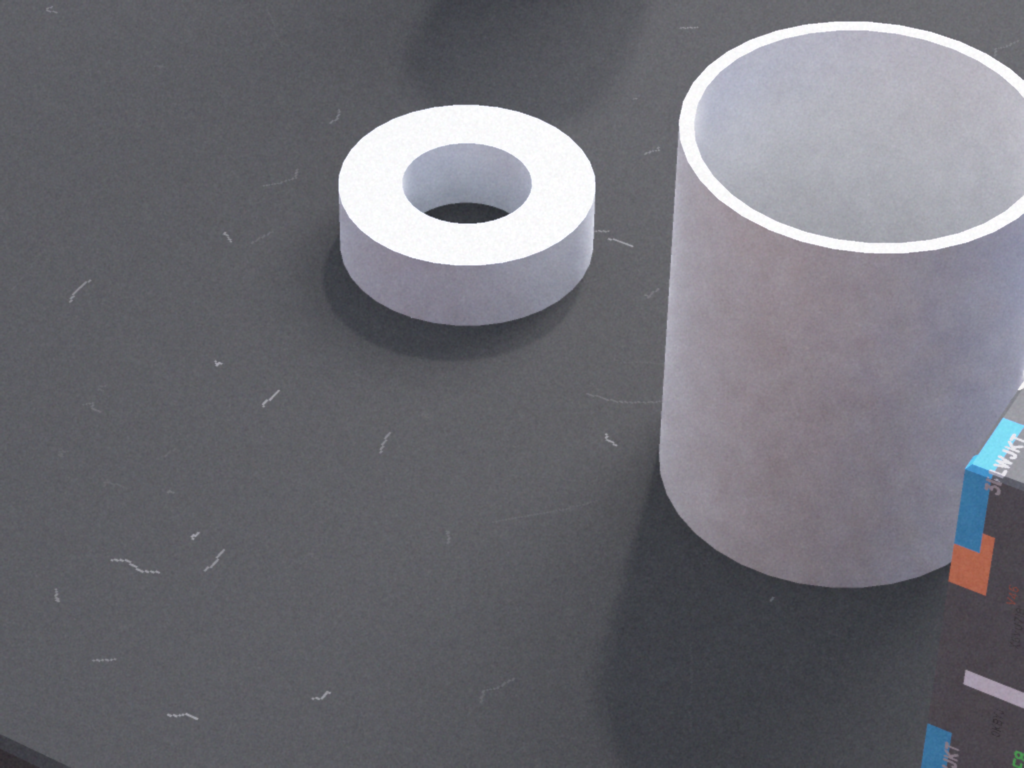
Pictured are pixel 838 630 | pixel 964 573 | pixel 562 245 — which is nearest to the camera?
pixel 964 573

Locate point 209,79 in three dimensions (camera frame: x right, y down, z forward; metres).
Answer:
(-0.080, -0.080, 0.860)

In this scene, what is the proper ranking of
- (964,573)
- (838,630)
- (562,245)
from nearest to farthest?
(964,573), (838,630), (562,245)

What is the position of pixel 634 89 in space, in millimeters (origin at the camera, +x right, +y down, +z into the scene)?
(32, -78, 859)

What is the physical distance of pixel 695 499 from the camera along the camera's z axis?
0.73 metres

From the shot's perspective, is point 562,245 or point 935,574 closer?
point 935,574

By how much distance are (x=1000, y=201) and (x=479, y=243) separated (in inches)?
5.13

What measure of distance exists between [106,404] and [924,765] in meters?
0.27

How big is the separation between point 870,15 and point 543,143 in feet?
0.41

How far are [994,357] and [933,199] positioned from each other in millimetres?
59

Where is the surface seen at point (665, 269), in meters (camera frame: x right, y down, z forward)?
(0.038, -0.028, 0.804)

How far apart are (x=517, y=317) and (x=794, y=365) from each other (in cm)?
12.1

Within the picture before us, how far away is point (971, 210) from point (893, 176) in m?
0.02

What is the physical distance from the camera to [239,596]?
0.72 m

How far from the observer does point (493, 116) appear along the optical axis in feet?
2.68

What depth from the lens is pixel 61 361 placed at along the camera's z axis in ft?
2.54

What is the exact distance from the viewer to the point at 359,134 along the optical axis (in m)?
0.84

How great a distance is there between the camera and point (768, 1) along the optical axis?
35.02 inches

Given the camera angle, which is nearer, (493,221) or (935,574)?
(935,574)

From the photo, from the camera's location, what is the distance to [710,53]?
0.87 meters

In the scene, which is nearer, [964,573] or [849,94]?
[964,573]

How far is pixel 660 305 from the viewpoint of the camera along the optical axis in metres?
0.79

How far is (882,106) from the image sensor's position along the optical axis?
28.70 inches
